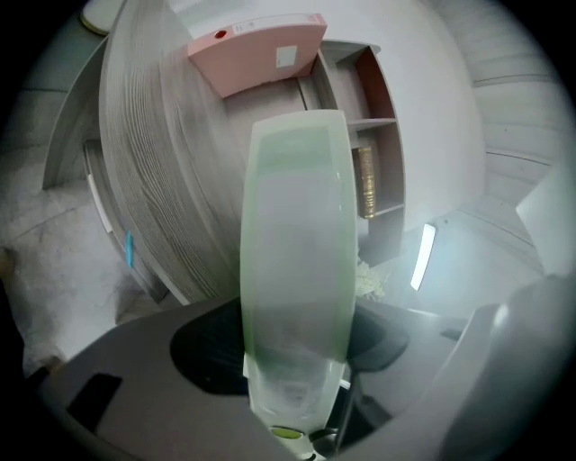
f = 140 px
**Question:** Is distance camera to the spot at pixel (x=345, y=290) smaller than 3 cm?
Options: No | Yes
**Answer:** No

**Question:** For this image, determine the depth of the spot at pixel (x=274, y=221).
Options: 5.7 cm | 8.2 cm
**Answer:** 8.2 cm

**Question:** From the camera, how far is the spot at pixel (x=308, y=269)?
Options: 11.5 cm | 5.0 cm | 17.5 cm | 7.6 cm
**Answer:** 7.6 cm

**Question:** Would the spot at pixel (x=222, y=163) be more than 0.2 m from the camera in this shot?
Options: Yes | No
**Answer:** Yes

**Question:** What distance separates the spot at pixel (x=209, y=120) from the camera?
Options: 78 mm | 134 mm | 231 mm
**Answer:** 231 mm

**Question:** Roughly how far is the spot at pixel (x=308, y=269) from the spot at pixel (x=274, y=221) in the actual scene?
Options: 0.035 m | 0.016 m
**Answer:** 0.035 m

